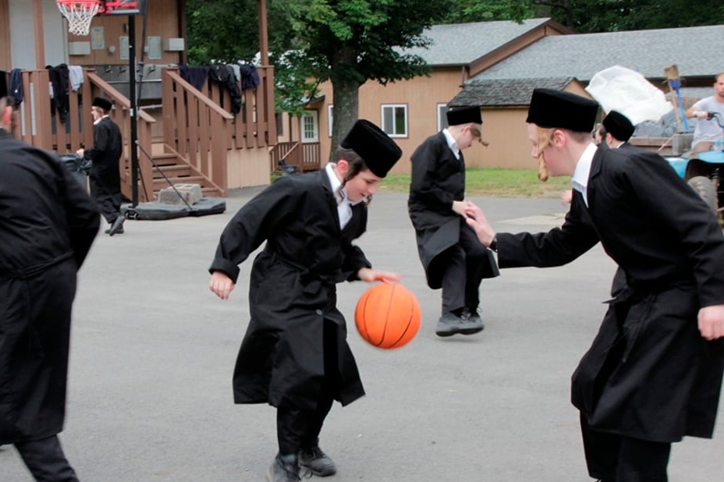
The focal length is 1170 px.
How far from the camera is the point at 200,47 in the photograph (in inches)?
1386

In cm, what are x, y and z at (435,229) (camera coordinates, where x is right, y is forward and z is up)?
(60, 952, 9)

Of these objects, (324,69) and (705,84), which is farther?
(705,84)

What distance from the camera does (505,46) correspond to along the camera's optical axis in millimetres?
49101

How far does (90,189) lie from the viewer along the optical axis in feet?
63.0

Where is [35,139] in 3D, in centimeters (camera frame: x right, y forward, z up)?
(-621, 2209, 192)

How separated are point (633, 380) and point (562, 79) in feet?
138

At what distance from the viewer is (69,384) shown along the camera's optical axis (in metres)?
7.77

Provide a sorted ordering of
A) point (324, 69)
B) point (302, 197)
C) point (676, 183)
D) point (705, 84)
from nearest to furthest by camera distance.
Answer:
point (676, 183) → point (302, 197) → point (324, 69) → point (705, 84)

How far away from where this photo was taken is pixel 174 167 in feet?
75.8

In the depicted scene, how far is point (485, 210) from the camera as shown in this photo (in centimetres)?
2027

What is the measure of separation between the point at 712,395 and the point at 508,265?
1196 mm

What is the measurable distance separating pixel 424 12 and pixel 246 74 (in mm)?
11227

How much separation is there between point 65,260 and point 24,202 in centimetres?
32

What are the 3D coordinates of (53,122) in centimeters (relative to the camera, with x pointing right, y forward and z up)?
(-607, 2287, 233)

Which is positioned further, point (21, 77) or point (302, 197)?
point (21, 77)

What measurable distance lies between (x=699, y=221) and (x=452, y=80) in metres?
44.1

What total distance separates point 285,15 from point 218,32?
125 inches

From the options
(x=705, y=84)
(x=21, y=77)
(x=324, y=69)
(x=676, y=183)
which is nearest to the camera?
(x=676, y=183)

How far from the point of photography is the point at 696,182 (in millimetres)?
15519

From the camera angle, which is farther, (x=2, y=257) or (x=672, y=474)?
(x=672, y=474)

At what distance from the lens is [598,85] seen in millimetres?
6439

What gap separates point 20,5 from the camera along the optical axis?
24.5 metres
